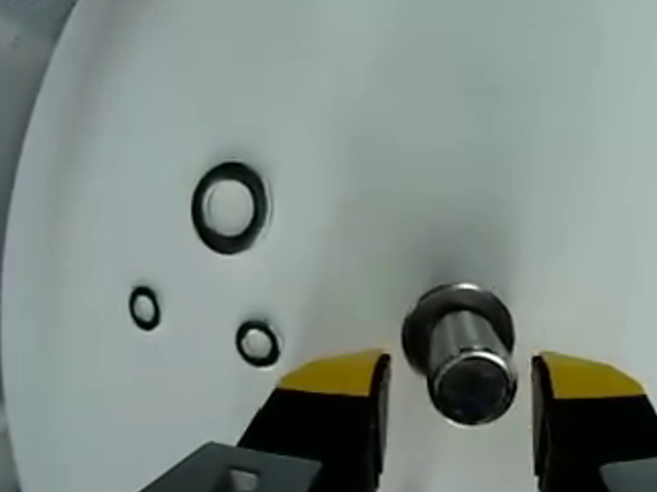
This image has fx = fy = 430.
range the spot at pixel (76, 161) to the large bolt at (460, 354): 0.199 m
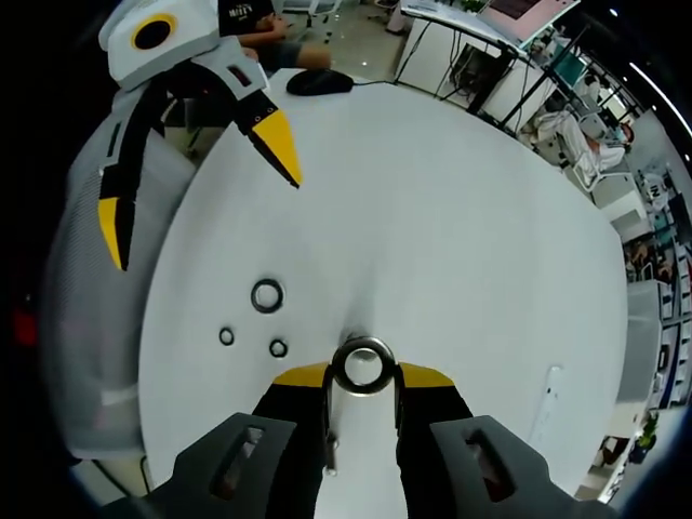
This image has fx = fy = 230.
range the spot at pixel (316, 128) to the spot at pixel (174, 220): 0.224 m
